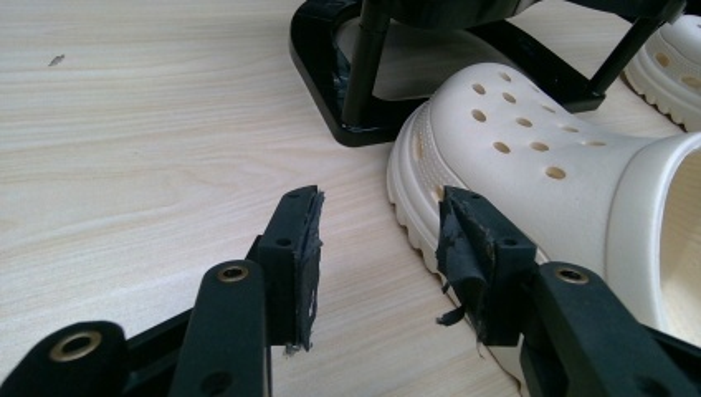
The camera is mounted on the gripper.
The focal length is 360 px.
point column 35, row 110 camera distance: 219 millimeters
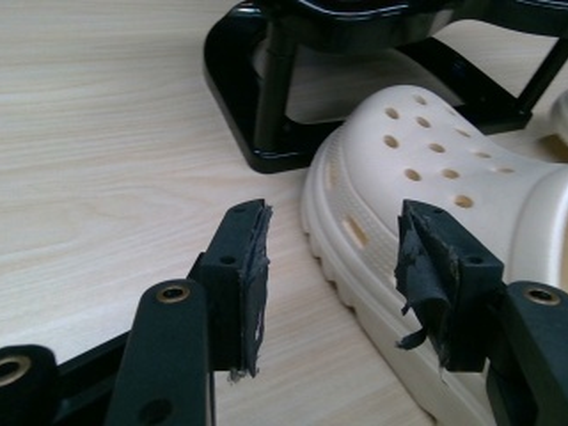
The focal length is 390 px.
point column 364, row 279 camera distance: 176 millimeters
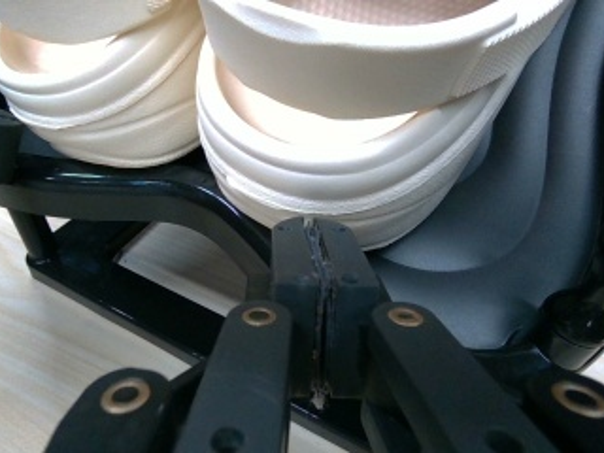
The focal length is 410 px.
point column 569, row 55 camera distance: 168 millimeters
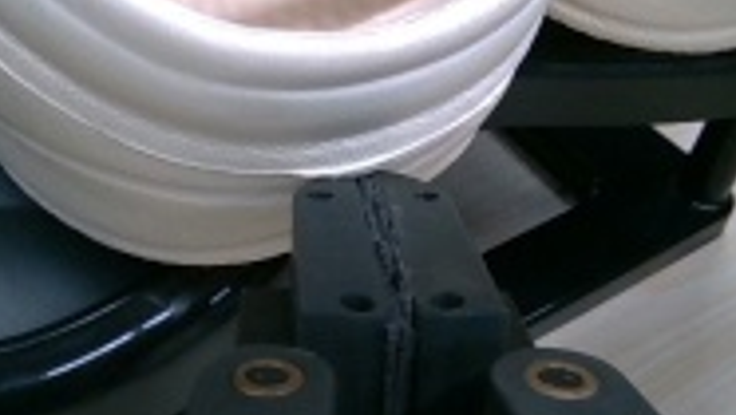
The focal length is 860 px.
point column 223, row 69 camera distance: 106 millimeters
